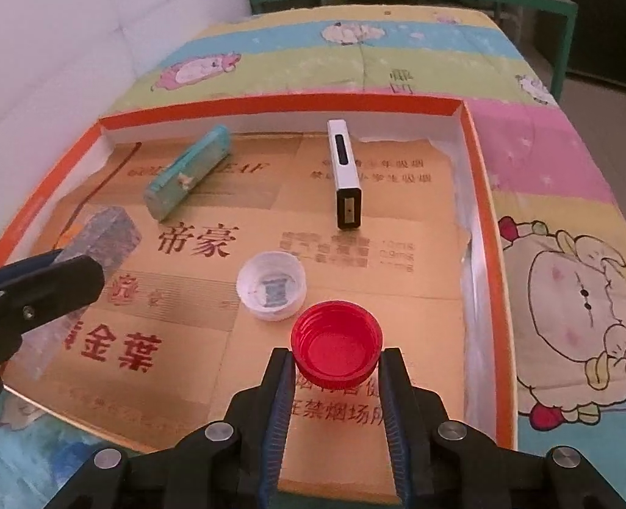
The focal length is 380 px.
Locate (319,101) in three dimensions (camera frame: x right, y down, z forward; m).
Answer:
(0.003, -0.104, 0.242)

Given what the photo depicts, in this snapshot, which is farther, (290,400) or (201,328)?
(201,328)

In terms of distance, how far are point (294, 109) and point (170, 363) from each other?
183 millimetres

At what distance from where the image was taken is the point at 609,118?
1179mm

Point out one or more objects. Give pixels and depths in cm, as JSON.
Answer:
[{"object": "red bottle cap", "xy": [337, 338], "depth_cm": 12.9}, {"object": "floral case", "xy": [105, 235], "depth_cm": 14.0}]

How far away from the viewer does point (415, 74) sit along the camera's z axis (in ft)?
1.060

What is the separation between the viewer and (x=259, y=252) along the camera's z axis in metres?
0.189

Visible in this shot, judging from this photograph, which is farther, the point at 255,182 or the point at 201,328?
the point at 255,182

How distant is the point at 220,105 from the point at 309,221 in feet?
0.420

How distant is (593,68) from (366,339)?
2.102m

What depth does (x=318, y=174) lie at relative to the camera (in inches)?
9.00

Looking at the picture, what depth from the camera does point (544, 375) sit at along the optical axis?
0.434ft

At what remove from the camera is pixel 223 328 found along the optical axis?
0.546ft

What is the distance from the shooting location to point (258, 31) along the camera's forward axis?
1.611 feet

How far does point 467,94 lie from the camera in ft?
0.951

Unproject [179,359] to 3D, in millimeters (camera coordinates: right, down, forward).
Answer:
(-61, 47, 159)

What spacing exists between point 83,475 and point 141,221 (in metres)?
0.179

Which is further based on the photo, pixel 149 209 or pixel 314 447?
pixel 149 209
